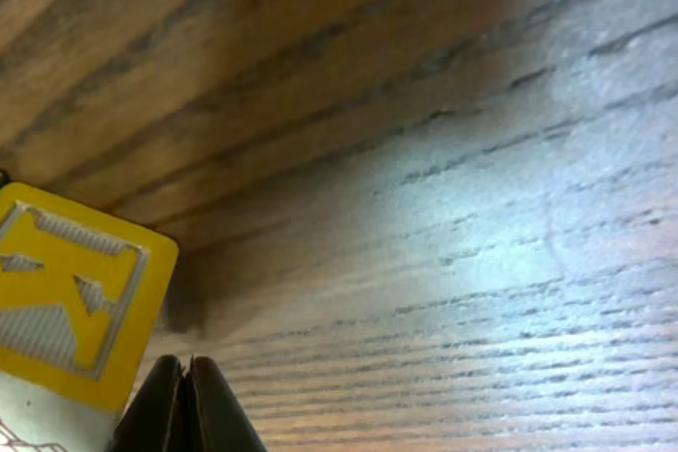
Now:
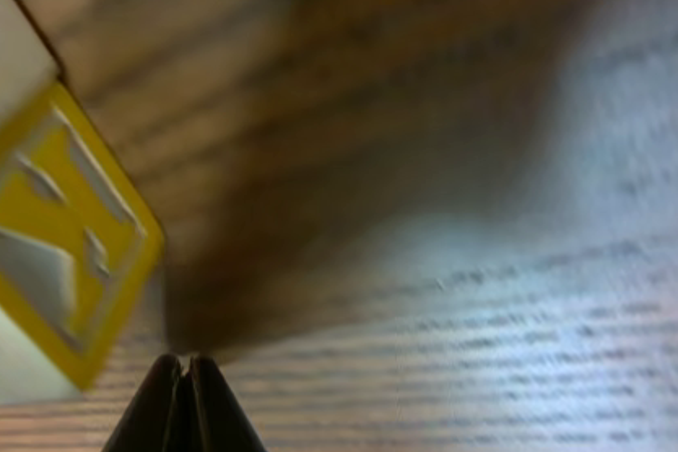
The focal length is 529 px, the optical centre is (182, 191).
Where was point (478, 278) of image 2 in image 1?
[356, 322]
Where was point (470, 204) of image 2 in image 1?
[337, 270]
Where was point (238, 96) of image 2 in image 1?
[144, 197]
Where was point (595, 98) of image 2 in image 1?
[409, 200]
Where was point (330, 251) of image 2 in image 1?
[238, 304]
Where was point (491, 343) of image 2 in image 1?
[377, 368]
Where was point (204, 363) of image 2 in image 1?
on the gripper
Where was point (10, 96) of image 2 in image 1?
out of view
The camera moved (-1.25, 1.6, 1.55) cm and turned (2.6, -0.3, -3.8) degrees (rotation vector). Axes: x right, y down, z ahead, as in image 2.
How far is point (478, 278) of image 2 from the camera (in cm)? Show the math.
Same point in image 1: (356, 322)
Lens distortion: small
Without the rotation = (356, 322) rotated by (-2.6, 0.3, 3.8) degrees = (351, 360)
Parallax in x = 351 − 478 = -127 px
Pixels from centre = 351 − 182 = 169 px
Depth = (focal length × move right − pixels from centre × move ahead) / parallax = (529 × (-1.25) − 169 × 1.55) / (-127) = (-661.25 − 261.95) / (-127) = -923.2 / (-127) = 7.3 cm
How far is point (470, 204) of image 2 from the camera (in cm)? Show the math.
Same point in image 1: (337, 270)
Lens distortion: small
Without the rotation = (337, 270) rotated by (-2.6, 0.3, 3.8) degrees = (335, 305)
Parallax in x = 335 − 470 = -135 px
Pixels from centre = 335 − 182 = 153 px
Depth = (focal length × move right − pixels from centre × move ahead) / parallax = (529 × (-1.25) − 153 × 1.55) / (-135) = (-661.25 − 237.15) / (-135) = -898.4 / (-135) = 6.7 cm
